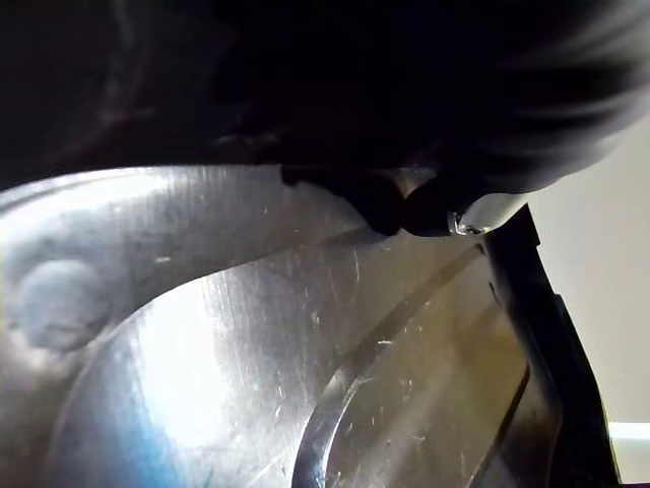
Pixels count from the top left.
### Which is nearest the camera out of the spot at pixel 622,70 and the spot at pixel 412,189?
The spot at pixel 622,70

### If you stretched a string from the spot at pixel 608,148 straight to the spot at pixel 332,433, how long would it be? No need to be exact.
Around 4 in

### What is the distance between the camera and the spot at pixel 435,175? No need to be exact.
Around 4 in

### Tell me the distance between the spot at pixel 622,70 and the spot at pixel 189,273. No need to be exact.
Around 4 in

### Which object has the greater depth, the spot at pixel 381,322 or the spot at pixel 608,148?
The spot at pixel 381,322

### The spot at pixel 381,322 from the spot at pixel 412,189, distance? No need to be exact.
Around 2 in

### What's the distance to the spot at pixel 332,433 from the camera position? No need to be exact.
Around 3 in

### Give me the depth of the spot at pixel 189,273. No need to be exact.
Around 3 in

